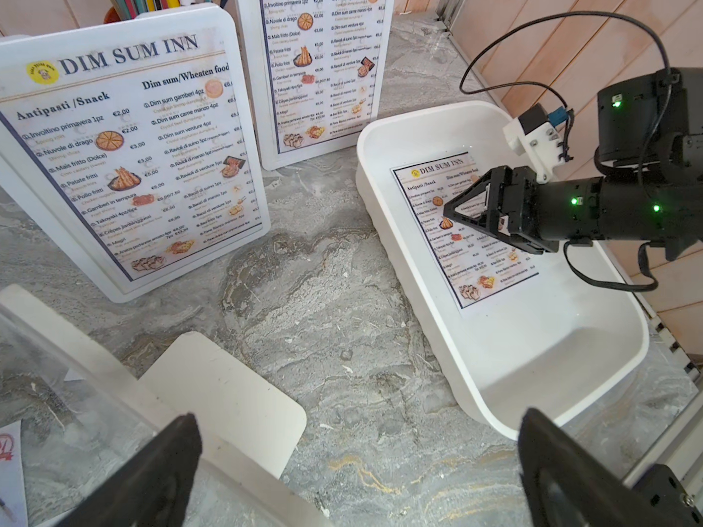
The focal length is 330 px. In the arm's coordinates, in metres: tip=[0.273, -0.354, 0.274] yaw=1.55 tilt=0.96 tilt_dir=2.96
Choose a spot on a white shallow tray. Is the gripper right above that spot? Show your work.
White shallow tray: pixel (542, 346)
Spot straight below the gripper: (297, 420)
Error right in the image ≈ 0.294 m
Error up in the image ≈ 0.075 m
Image right, in the arm's axes = (cos(yaw), sin(yaw)) = (cos(1.55), sin(1.55)) = (0.021, 1.000)
Image up, in the arm's axes = (-sin(yaw), cos(yaw)) = (-1.000, 0.021)
Move = error right * image right + error up * image up = 0.294 * (0.021, 1.000) + 0.075 * (-1.000, 0.021) = (-0.069, 0.296) m
Target = tip + move = (0.273, -0.354) + (-0.069, 0.296) = (0.204, -0.058) m
Length of the move = sqrt((-0.069)^2 + 0.296^2) = 0.304 m
Lined up (within 0.02 m)? 0.304 >= 0.02, so no
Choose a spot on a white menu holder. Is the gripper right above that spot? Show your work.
White menu holder: pixel (100, 117)
Spot straight below the gripper: (297, 420)
Error right in the image ≈ -0.149 m
Error up in the image ≈ 0.163 m
Image right, in the arm's axes = (cos(yaw), sin(yaw)) = (cos(1.55), sin(1.55)) = (0.021, 1.000)
Image up, in the arm's axes = (-sin(yaw), cos(yaw)) = (-1.000, 0.021)
Move = error right * image right + error up * image up = -0.149 * (0.021, 1.000) + 0.163 * (-1.000, 0.021) = (-0.166, -0.146) m
Target = tip + move = (0.273, -0.354) + (-0.166, -0.146) = (0.107, -0.500) m
Length of the move = sqrt((-0.166)^2 + (-0.146)^2) = 0.221 m
Lined up (within 0.02 m)? 0.221 >= 0.02, so no
